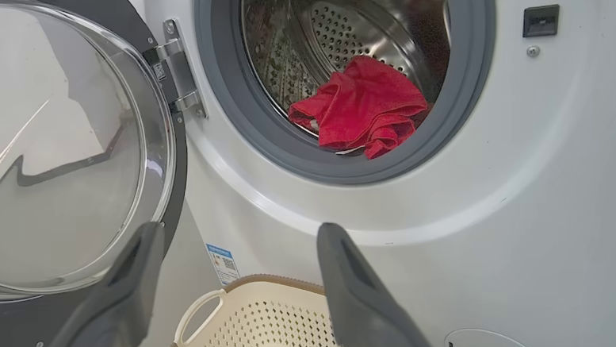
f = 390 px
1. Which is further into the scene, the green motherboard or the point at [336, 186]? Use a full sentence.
I can't tell, because I don't see any green motherboard.
2. Give the pixel coordinates of the blue sticker.
[222, 263]
3. Relative to the camera, is the point at [166, 95] farther off than the point at [56, 38]?
yes
